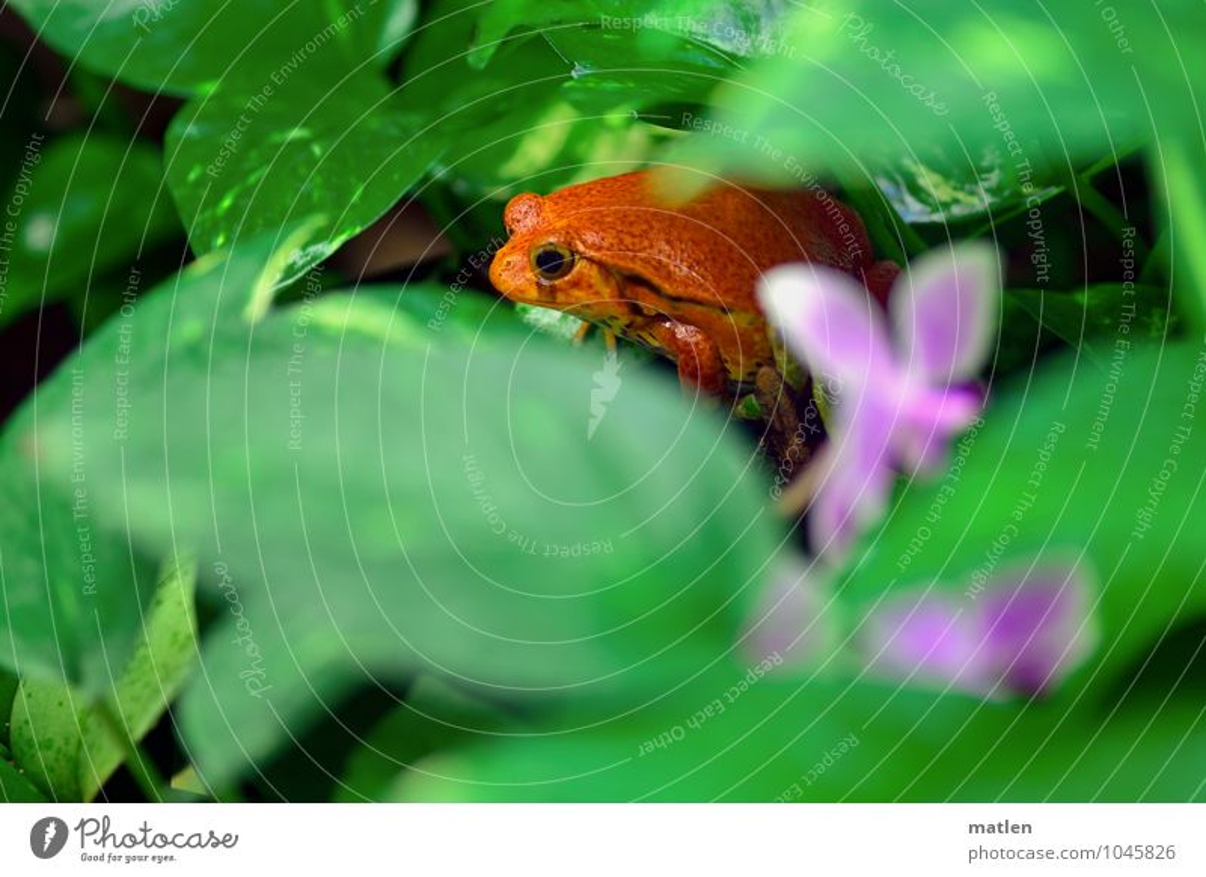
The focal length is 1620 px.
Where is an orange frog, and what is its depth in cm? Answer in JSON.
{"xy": [677, 267], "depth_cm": 27.5}
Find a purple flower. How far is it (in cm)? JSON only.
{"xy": [938, 630], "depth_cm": 27.1}
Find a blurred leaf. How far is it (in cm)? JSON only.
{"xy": [425, 513], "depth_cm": 28.2}
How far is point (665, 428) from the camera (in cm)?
28.1
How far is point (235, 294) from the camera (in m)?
0.281
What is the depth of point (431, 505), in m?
0.282
